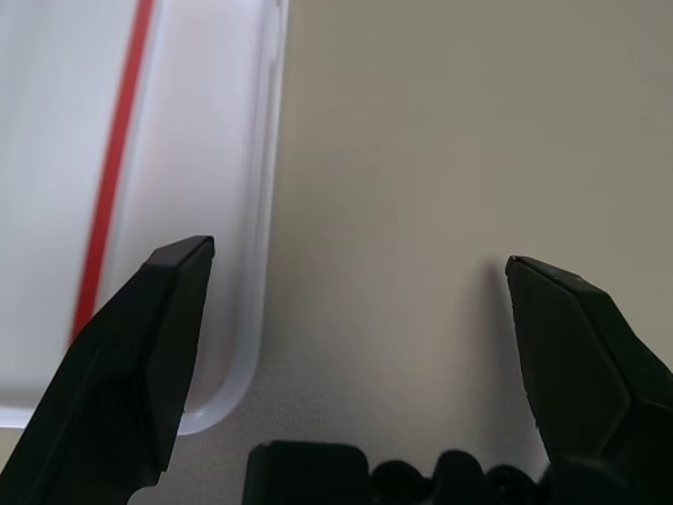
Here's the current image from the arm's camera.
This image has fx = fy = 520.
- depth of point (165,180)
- 13.5 centimetres
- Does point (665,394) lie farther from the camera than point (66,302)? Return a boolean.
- False
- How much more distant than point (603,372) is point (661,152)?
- 6.3 centimetres
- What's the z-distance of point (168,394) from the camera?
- 8.9 centimetres
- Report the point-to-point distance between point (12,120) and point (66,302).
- 5.5 centimetres
